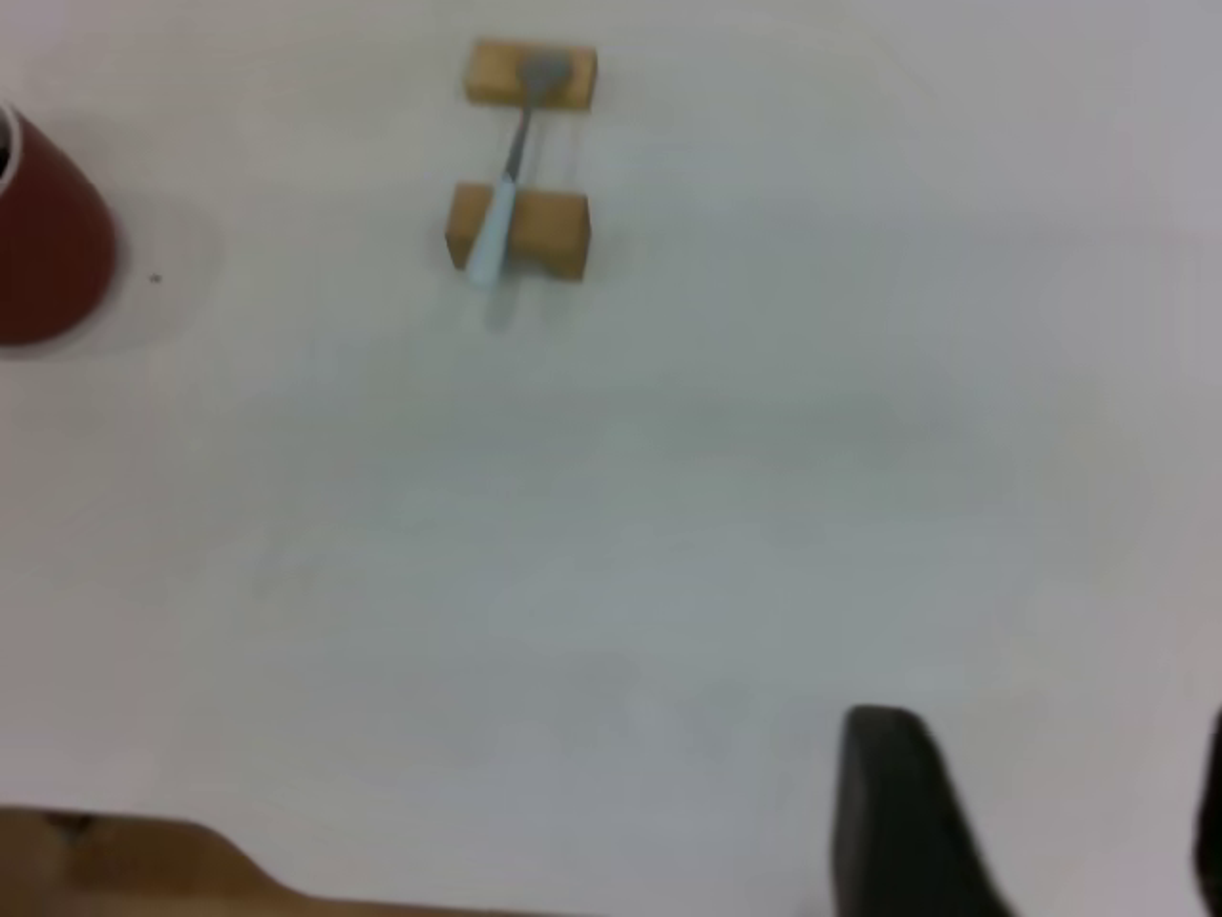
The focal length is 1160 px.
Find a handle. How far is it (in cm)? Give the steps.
Position in the image: (485, 258)
Opposite edges: (478, 284), (513, 179)
Apparent span = √((513 - 478)² + (284 - 179)²) = 111 px
Real span ≈ 5.0 cm
Distance from the camera = focal length × real span / apparent span = 1160 × 5.0 / 111 = 52.3 cm
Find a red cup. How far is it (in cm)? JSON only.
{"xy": [58, 230], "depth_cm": 51.3}
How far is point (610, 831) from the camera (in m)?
0.453
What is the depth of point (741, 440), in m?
0.509
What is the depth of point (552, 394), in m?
0.524
